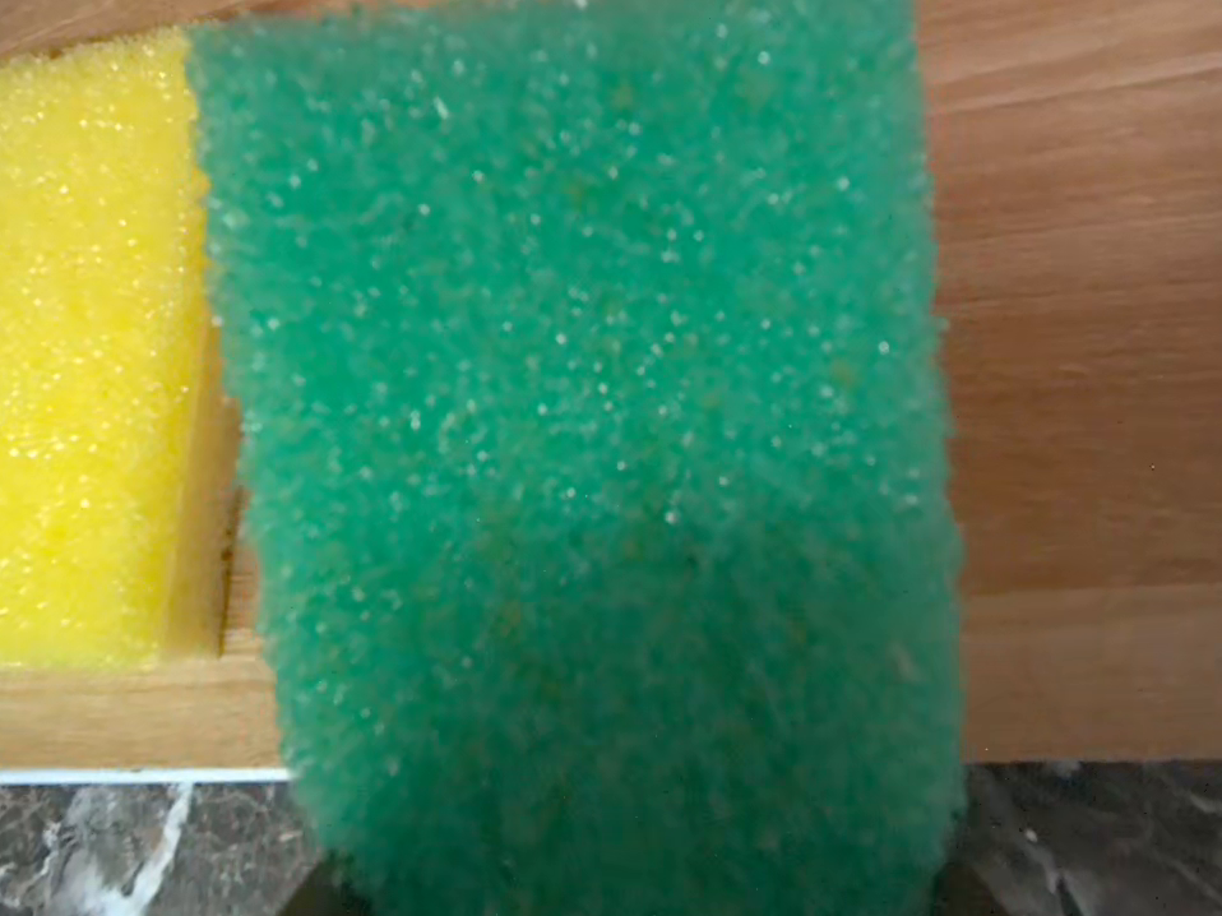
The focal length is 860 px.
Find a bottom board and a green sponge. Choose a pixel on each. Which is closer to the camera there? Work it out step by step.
Bottom board: pixel (1143, 216), depth ≈ 13.8 cm
Green sponge: pixel (582, 445), depth ≈ 7.5 cm
Comparison: 7.5 < 13.8
Closer: green sponge
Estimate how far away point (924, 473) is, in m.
0.07
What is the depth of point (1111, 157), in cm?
14.2
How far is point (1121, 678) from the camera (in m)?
0.12
